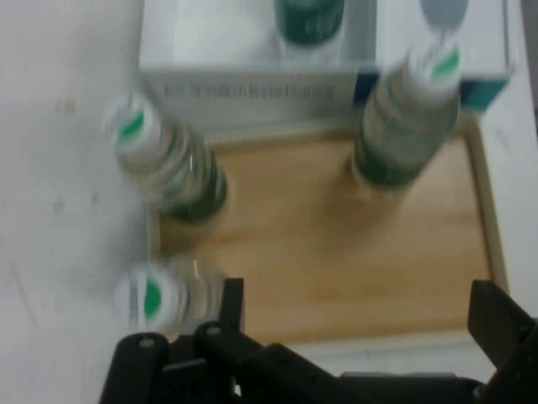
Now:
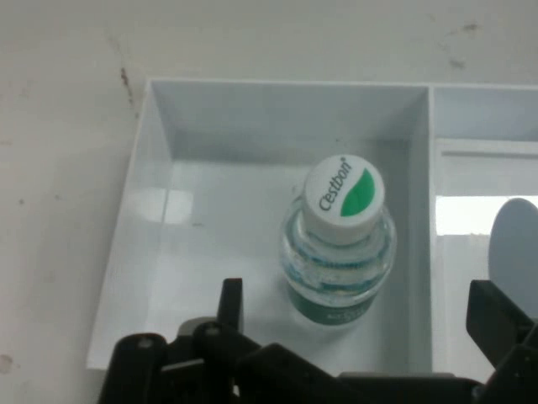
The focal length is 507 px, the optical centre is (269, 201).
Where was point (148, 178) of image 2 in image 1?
out of view
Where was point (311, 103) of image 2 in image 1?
out of view
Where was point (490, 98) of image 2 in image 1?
out of view
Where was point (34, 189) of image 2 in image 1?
out of view
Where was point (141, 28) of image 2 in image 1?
out of view
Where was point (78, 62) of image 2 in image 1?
out of view
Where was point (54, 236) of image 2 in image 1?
[90, 15]
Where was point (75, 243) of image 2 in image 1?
[107, 20]
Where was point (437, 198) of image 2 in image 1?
out of view
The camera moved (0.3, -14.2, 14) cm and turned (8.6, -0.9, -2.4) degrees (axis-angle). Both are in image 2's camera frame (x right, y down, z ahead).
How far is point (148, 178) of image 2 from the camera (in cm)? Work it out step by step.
In image 1: out of view, so can't triangulate
Estimated depth ≈ 35.8 cm
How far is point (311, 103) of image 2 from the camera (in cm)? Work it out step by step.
In image 1: out of view, so can't triangulate
Estimated depth ≈ 37.3 cm
